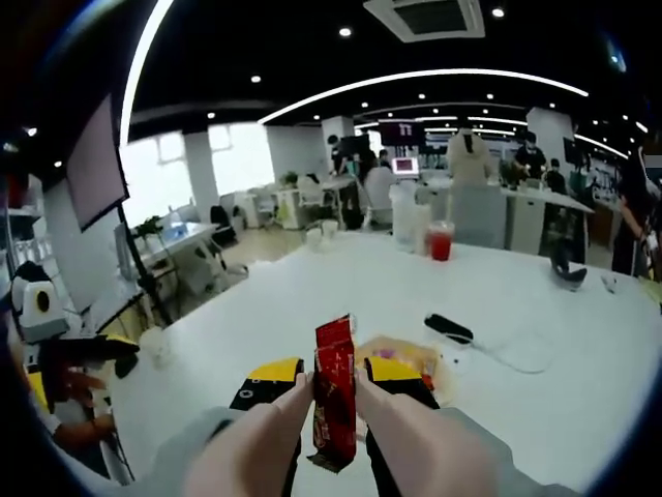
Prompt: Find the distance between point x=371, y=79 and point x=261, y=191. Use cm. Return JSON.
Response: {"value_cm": 317.6}

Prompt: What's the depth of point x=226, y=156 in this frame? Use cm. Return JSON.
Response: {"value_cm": 428.8}

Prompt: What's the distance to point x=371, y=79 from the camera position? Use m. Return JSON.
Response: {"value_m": 2.751}

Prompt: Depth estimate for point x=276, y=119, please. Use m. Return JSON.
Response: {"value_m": 4.878}

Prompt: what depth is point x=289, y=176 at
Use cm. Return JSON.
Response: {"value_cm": 396.0}

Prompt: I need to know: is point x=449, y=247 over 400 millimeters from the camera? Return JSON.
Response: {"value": true}

